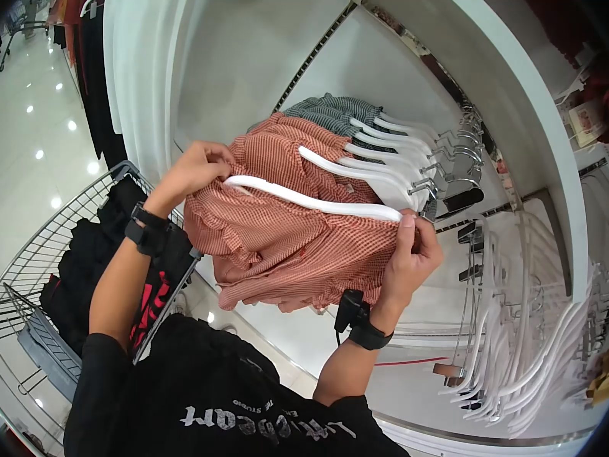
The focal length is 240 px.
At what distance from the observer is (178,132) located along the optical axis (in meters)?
1.159

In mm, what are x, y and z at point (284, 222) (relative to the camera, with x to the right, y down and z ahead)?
(-27, -8, 321)

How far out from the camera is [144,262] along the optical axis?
0.249 meters

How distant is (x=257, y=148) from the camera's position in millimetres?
341

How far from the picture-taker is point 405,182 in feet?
0.906

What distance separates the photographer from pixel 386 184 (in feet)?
0.907

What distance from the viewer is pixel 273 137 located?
1.038ft

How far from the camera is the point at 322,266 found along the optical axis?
1.140 feet

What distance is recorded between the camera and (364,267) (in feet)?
1.066

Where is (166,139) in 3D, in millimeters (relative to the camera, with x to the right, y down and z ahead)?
(-337, -218, 474)

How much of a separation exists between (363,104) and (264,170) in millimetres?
255

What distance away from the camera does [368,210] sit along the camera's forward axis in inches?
10.00

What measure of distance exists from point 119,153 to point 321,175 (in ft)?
2.876

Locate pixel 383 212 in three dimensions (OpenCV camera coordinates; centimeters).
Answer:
(8.7, -1.7, 24.8)

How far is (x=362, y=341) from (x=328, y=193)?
0.721ft

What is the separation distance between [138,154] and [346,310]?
0.689m
